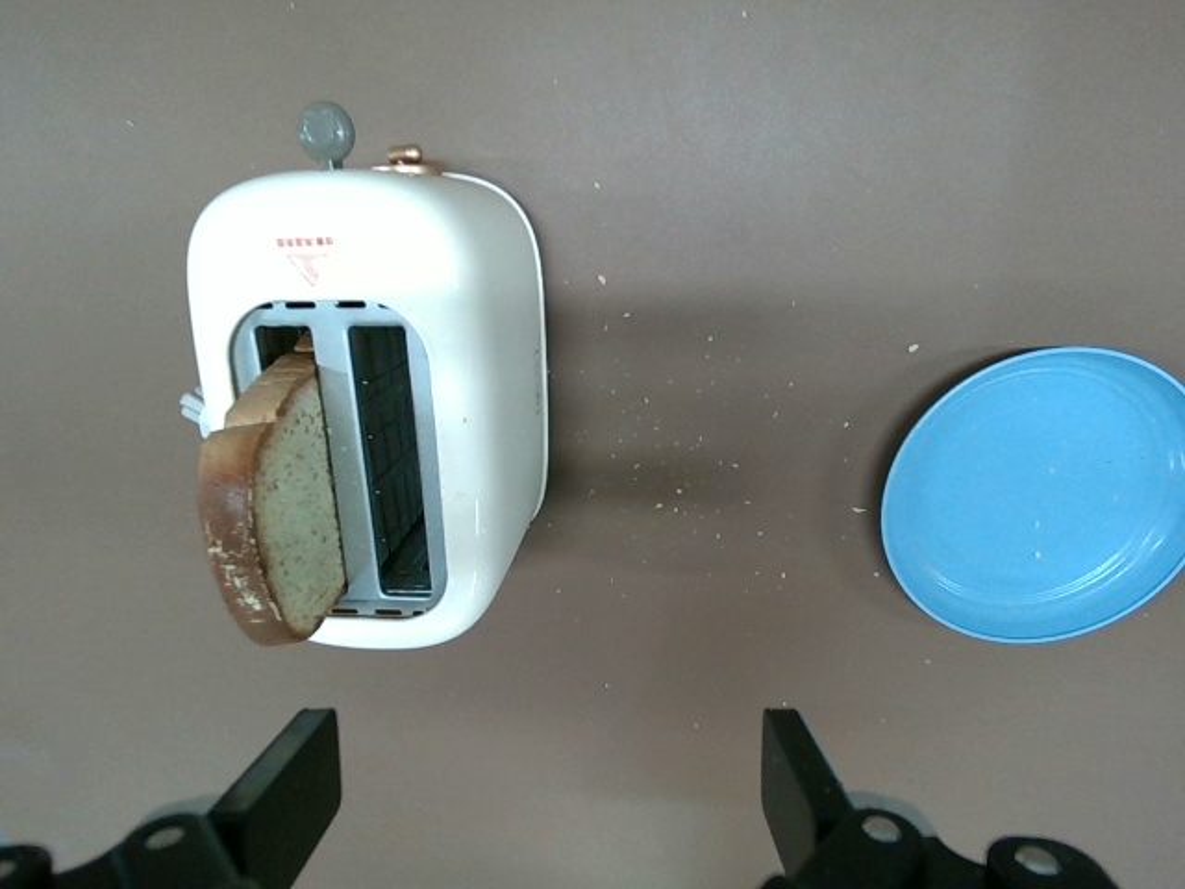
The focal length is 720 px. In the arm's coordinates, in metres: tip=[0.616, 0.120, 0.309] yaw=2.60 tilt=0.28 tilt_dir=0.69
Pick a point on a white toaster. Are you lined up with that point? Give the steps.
White toaster: pixel (463, 334)
Spot straight below the gripper: (628, 377)
Offset right in the image ≈ -0.060 m
Offset up in the image ≈ 0.059 m
Image right, in the arm's axes = (cos(yaw), sin(yaw)) = (cos(2.60), sin(2.60)) = (-0.857, 0.516)
Image up, in the arm's axes = (-sin(yaw), cos(yaw)) = (-0.516, -0.857)
Move = offset right × image right + offset up × image up = -0.060 × (-0.857, 0.516) + 0.059 × (-0.516, -0.857) = (0.021, -0.082) m
Goal = tip + move = (0.616, 0.120) + (0.021, -0.082) = (0.637, 0.038) m
Length of the move = √(0.021² + (-0.082)²) = 0.085 m
Lined up (within 0.02 m)? 0.085 ≥ 0.02, so no
